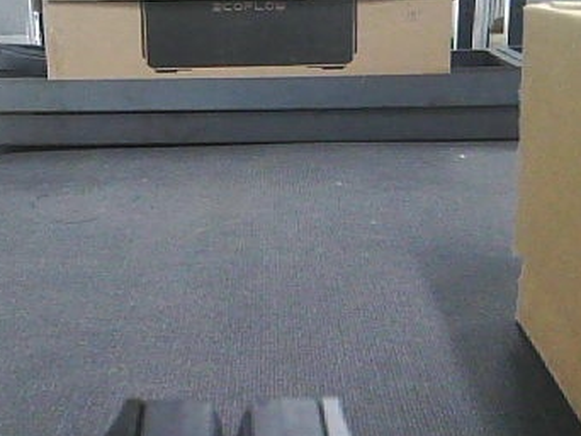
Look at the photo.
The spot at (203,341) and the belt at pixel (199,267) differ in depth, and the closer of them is the spot at (203,341).
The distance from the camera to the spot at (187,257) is 25.0 inches.
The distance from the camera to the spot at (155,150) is 36.8 inches.
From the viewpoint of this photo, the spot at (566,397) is 17.5 inches away.
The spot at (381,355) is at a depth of 19.2 inches.
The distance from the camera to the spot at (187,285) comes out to 23.0 inches.
